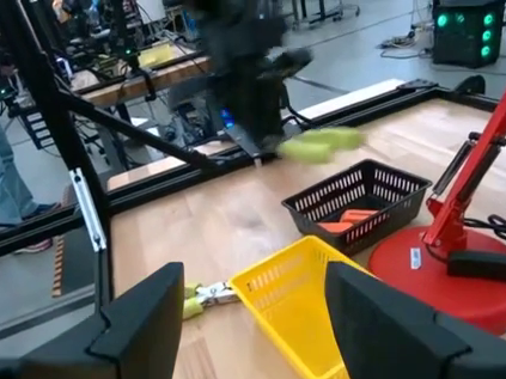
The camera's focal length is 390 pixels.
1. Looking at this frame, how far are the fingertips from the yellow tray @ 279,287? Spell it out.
three hundred thirty-two millimetres
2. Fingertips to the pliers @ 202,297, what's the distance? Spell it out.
three hundred sixty-six millimetres
